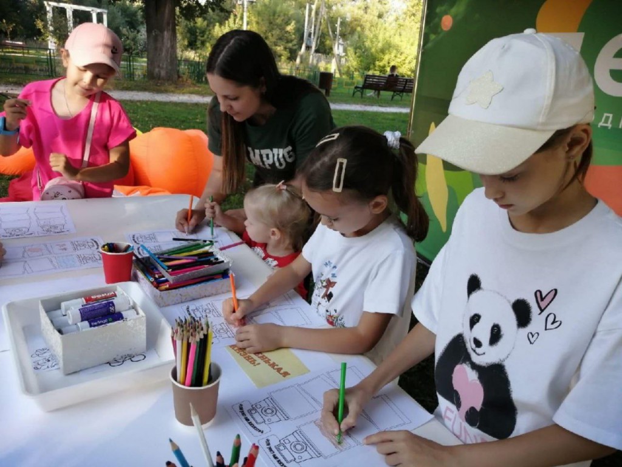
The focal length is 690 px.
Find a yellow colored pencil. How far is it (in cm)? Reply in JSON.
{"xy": [208, 358], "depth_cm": 110.4}
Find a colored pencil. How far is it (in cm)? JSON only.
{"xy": [341, 401], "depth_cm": 113.6}
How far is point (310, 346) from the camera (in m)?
1.37
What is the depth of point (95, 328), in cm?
121.6
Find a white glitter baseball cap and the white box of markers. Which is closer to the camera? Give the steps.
White glitter baseball cap: at (512, 103), depth ≈ 102.6 cm
White box of markers: at (93, 337), depth ≈ 122.1 cm
Compare the depths: 102.6 < 122.1
Answer: white glitter baseball cap
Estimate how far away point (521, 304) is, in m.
1.18
